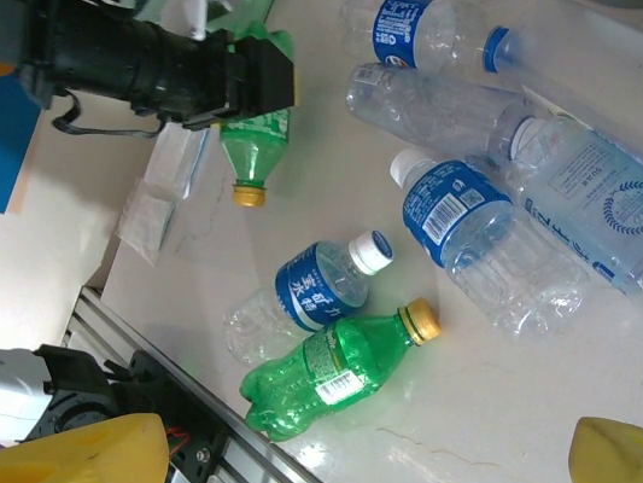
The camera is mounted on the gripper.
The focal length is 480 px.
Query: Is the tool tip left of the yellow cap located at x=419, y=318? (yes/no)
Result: Yes
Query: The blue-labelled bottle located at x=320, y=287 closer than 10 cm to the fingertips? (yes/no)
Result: No
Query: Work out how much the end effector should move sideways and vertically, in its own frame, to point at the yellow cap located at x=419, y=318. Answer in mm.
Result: Right: 37 mm / down: 108 mm
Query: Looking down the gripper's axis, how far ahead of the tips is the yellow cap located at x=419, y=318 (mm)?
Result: 213 mm
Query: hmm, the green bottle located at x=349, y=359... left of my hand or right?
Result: Left
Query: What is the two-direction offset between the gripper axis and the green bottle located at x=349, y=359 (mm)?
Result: Left: 12 mm / down: 131 mm
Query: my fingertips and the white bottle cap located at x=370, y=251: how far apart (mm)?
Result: 259 mm
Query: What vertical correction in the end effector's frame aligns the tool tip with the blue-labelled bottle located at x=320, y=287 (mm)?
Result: Down: 98 mm
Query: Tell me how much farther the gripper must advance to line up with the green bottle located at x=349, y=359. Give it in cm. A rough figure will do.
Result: 20 cm
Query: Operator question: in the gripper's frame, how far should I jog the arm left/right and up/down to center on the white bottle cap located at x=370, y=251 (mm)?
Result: Right: 3 mm / down: 73 mm
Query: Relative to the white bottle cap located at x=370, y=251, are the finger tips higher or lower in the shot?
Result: Lower
